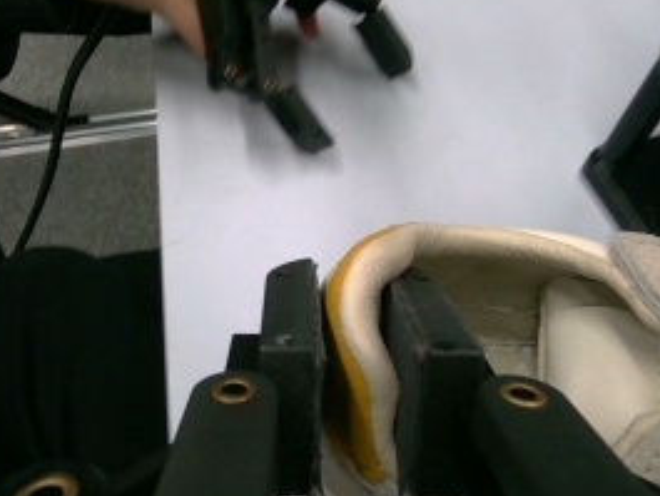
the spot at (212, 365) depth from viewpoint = 247 millimetres
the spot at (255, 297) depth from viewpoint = 267 millimetres
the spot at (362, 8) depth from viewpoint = 336 millimetres
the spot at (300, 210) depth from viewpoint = 297 millimetres
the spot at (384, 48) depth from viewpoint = 343 millimetres
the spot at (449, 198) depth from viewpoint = 302 millimetres
